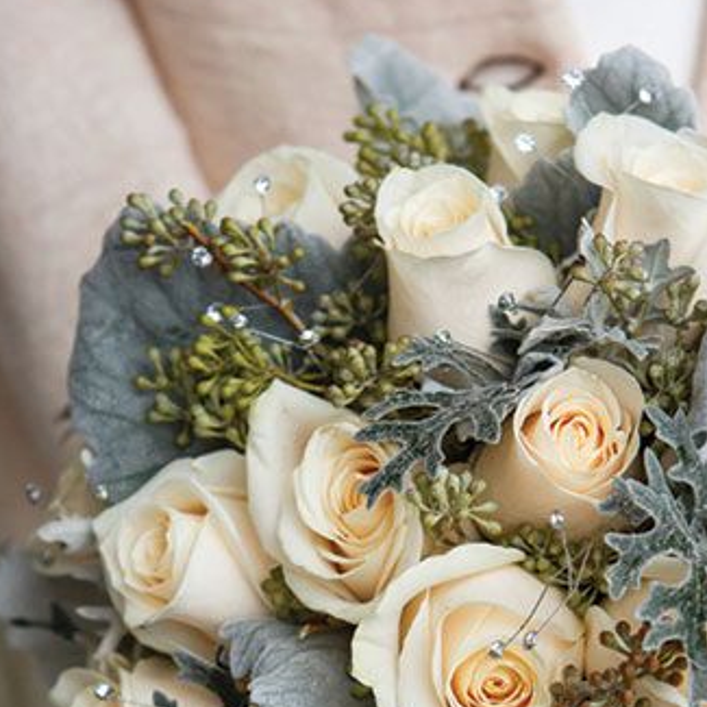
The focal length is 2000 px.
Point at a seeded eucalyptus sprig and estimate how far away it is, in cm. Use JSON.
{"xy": [218, 249], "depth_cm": 50.8}
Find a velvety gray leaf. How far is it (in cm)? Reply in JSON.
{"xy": [144, 329], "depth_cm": 52.9}
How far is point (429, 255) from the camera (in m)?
0.48
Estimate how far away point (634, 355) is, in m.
0.49
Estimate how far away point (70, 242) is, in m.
0.70
